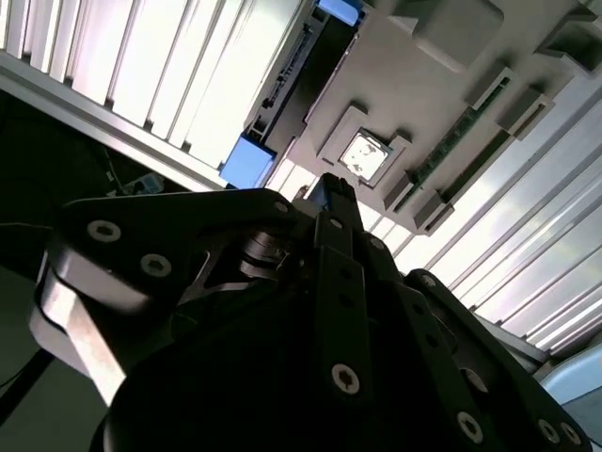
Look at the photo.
less depth (the spot at pixel column 468, row 42 vs the spot at pixel column 39, row 242):
the spot at pixel column 468, row 42
less depth (the spot at pixel column 527, row 350 vs the spot at pixel column 73, row 274):
the spot at pixel column 73, row 274
less depth (the spot at pixel column 188, row 259 vs the spot at pixel column 304, row 118):
the spot at pixel column 188, row 259
the spot at pixel column 358, row 146 z-depth:
328 millimeters
the spot at pixel column 468, row 42 to the spot at pixel column 527, row 350 straight line:
420 millimeters
